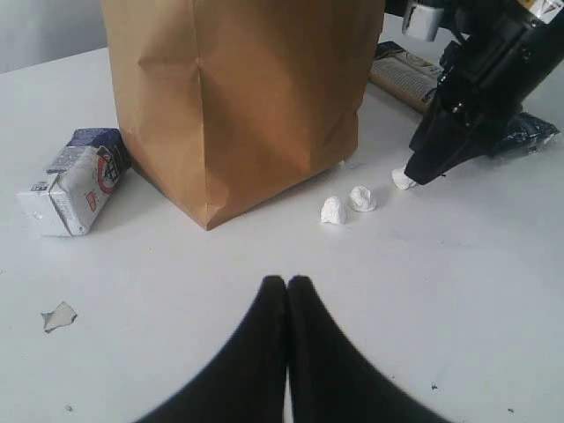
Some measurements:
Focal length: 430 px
distance camera to the spot at 486,204 (inches) = 15.8
distance camera to the spot at 254,25 (inches) = 10.7
distance camera to the spot at 319,58 (inches) = 12.9
distance camera to the spot at 239,201 (inches) = 14.2
distance camera to the spot at 544,304 (inches) = 12.2
distance camera to the spot at 37,73 (inches) = 25.8
the spot at 542,216 observed depth (inches) = 15.3
distance the spot at 37,73 to the spot at 542,216 (inches) = 26.8
